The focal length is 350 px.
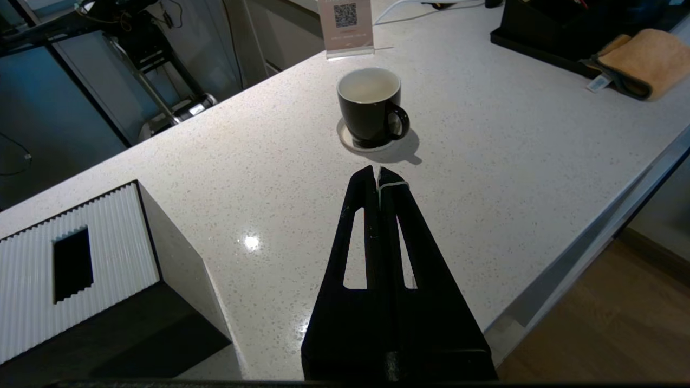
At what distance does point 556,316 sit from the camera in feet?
3.874

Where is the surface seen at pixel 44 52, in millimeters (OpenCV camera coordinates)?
(-1091, -514, 1270)

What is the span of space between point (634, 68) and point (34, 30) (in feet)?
5.012

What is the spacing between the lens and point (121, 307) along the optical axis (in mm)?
265

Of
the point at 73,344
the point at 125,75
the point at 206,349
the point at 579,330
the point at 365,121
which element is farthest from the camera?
the point at 125,75

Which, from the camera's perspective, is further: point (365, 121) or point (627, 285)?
point (627, 285)

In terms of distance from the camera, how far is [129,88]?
153.6 centimetres

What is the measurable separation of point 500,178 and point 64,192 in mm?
683

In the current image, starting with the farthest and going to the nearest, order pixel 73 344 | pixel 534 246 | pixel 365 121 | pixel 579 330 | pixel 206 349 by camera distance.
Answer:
1. pixel 579 330
2. pixel 365 121
3. pixel 534 246
4. pixel 206 349
5. pixel 73 344

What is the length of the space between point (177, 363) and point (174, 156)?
35.7cm

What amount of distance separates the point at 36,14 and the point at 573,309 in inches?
85.40

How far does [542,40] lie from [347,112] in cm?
40.6

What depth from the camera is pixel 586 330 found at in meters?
1.145

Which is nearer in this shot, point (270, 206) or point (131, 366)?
point (131, 366)

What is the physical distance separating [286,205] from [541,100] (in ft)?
1.479

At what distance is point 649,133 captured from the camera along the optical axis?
19.83 inches

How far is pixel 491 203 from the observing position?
18.30 inches

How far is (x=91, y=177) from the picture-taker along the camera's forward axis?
58.5 centimetres

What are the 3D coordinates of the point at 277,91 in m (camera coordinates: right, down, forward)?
(-0.132, -0.197, 0.681)

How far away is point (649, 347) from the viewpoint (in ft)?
3.607

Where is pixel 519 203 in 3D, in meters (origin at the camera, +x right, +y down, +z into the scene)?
(0.231, 0.013, 0.459)

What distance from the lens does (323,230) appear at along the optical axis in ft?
1.538

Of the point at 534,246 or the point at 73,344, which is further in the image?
the point at 534,246
